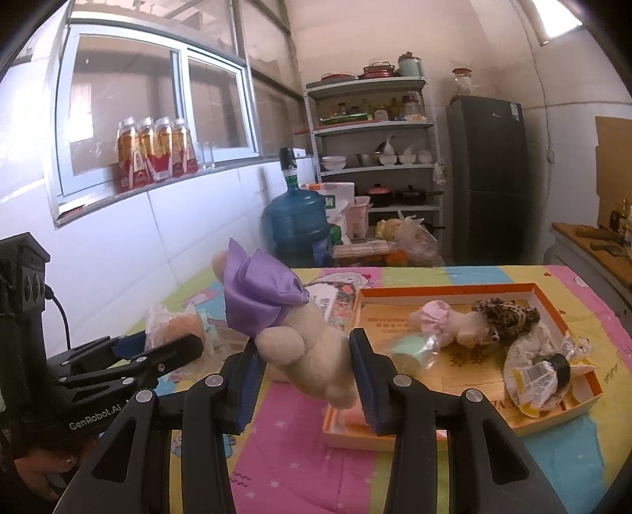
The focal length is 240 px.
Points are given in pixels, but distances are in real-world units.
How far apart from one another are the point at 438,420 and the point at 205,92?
117.3 cm

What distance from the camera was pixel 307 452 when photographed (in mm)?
173

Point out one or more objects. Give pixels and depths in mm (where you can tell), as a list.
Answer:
- shelves [371,131]
- orange tray [474,370]: 207 mm

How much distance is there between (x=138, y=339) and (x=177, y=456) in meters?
0.135

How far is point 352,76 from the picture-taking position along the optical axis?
4.806ft

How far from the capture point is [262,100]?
1.296m

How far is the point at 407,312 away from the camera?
0.327m

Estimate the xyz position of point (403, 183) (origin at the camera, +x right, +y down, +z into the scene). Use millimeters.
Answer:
(810, -762, 1938)

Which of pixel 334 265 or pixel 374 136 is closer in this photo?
pixel 334 265

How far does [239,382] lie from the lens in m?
0.076

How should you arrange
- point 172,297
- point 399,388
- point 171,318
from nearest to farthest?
1. point 399,388
2. point 171,318
3. point 172,297

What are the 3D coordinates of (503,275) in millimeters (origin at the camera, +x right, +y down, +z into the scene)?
(367, 9, 359)

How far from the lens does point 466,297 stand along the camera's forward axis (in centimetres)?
30.5

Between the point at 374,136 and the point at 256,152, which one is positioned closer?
the point at 256,152

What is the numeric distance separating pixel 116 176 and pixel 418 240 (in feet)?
3.739

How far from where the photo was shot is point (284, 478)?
151mm

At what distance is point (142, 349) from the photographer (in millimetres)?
161

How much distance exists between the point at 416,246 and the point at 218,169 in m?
0.872
